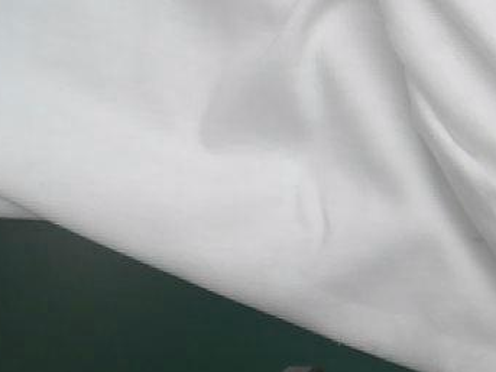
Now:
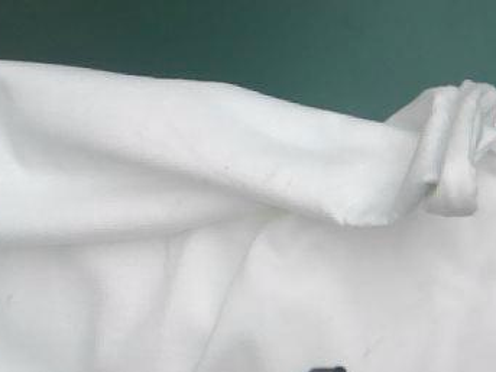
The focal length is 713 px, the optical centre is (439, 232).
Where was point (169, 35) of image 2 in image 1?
out of view
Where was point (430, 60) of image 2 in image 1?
out of view
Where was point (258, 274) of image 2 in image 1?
out of view
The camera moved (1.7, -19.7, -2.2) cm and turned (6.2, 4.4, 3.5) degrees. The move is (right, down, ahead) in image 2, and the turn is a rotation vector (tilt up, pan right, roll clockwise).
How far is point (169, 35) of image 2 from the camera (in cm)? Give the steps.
Match in image 1: out of view, so can't triangulate
Depth ≈ 26.2 cm
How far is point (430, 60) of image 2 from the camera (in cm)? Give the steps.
Match in image 1: out of view, so can't triangulate
Depth ≈ 25.7 cm
